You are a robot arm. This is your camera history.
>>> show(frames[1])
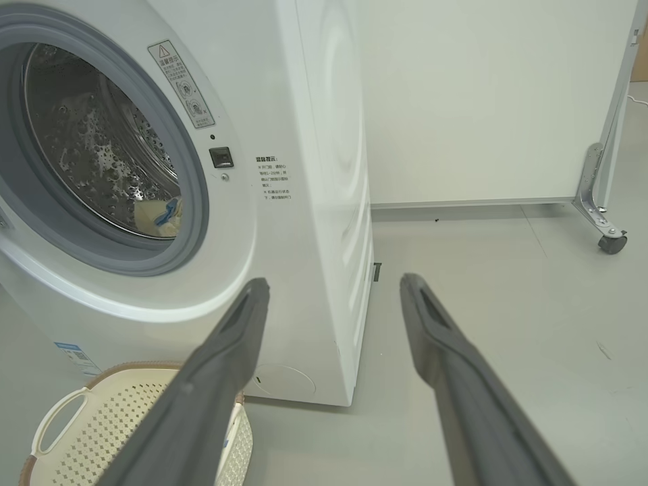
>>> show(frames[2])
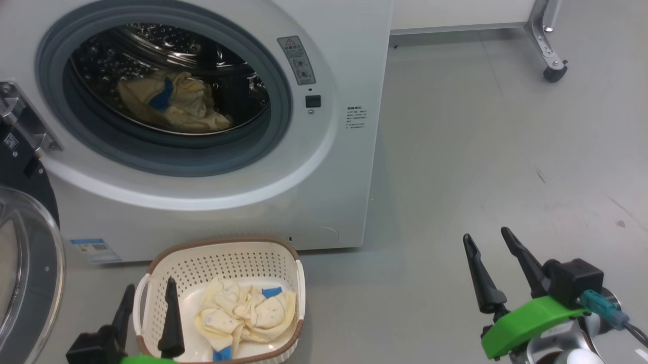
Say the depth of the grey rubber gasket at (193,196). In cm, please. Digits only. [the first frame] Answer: 40.1
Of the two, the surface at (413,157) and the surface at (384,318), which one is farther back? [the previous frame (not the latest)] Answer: surface at (413,157)
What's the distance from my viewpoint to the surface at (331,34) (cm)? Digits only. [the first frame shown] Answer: 37.8
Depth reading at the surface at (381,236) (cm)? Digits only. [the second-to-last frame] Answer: 104.8
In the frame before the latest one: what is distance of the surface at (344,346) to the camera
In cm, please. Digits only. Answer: 51.5
